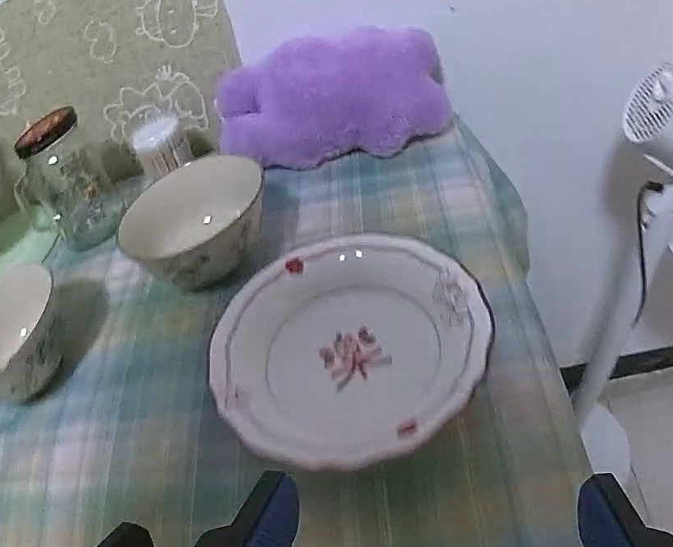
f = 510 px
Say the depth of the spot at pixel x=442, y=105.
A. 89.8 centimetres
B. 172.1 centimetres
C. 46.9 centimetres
C.
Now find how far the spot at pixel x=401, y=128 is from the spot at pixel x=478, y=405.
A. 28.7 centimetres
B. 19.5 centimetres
A.
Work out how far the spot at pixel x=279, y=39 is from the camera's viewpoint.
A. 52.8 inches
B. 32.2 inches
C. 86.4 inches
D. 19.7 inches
D.
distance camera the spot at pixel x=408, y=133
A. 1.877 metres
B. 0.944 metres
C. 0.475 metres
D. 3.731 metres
C.
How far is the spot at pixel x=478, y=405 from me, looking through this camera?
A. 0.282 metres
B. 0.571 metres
A.
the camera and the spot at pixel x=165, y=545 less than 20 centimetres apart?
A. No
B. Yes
A.
